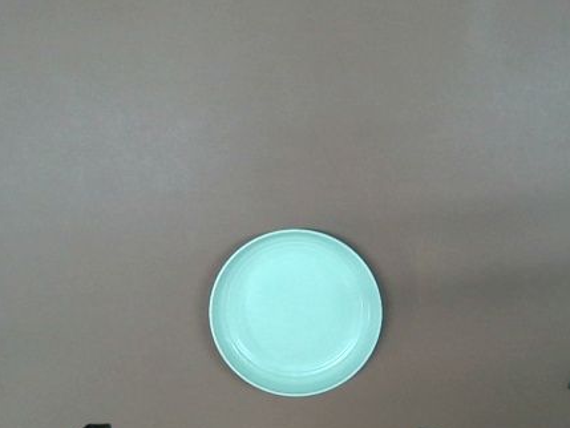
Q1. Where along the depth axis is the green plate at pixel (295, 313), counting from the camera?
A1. 60.7 centimetres

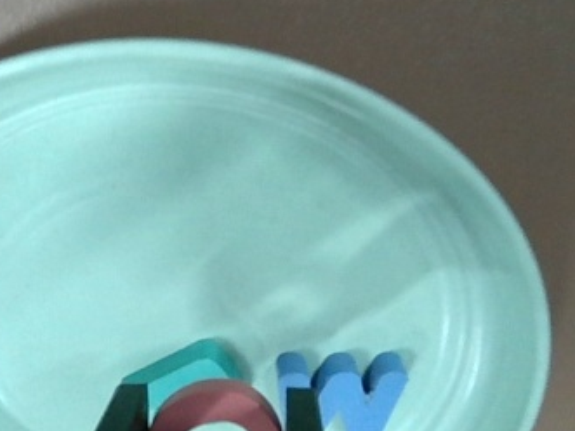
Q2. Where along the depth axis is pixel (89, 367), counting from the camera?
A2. 20.1 centimetres

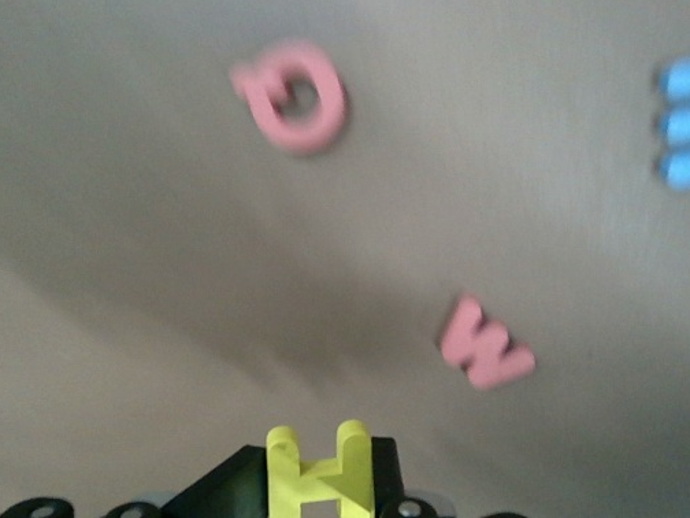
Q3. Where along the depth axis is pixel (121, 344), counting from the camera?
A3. 22.7 centimetres

